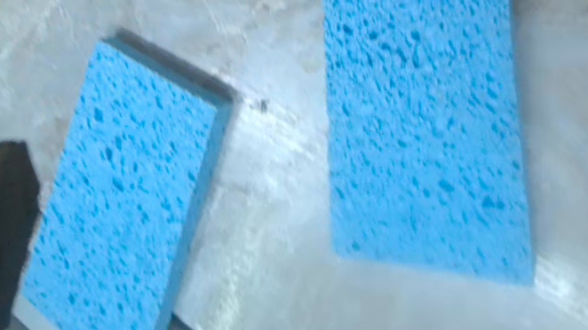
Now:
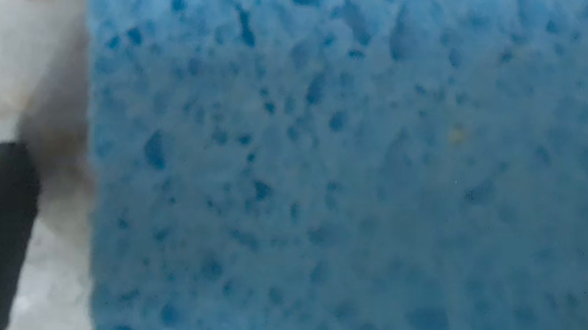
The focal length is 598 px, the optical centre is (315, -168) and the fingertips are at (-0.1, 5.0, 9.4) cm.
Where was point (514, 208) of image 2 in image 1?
[466, 127]
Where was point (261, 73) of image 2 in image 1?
[375, 76]
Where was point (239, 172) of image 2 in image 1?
[372, 115]
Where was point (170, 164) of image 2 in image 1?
[350, 114]
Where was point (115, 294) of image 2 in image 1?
[334, 172]
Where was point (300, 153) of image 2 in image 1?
[390, 107]
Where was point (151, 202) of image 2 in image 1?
[345, 130]
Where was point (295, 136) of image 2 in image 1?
[388, 100]
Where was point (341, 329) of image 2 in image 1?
[415, 190]
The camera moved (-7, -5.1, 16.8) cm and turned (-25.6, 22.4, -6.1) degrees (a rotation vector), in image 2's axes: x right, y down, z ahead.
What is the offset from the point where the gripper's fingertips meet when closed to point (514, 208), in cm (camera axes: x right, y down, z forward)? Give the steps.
Match in image 1: (466, 127)
Lens distortion: small
With the camera's turn undone = (466, 127) rotated by (25.6, -22.4, 6.1) degrees = (207, -165)
Disparity in y = -165 − 208 = -373 px
Pixels from centre = -165 − (-168) = 3 px
Depth = (focal length × move down − pixels from centre × move ahead) / disparity = (598 × (-5.1) − 3 × 16.8) / (-373) = (-3049.8 − 50.4) / (-373) = -3100.2 / (-373) = 8.3 cm
Right of the camera ≈ 2.8 cm
Down from the camera ≈ 4.9 cm
From the fingertips = (right, down, depth) − fingertips = (2.8, 4.9, 8.3) − (-0.1, 5.0, 9.4) = (2.9, -0.1, -1.1) cm
Between the fingers? maybe
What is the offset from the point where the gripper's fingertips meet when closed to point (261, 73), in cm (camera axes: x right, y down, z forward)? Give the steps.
Match in image 1: (375, 76)
Lens distortion: small, but non-square pixels can throw off triangulation
Estimated depth ≈ 7.5 cm
Right of the camera ≈ -0.7 cm
Down from the camera ≈ 2.8 cm
From the fingertips = (right, down, depth) − fingertips = (-0.7, 2.8, 7.5) − (-0.1, 5.0, 9.4) = (-0.6, -2.2, -1.9) cm
Between the fingers? no
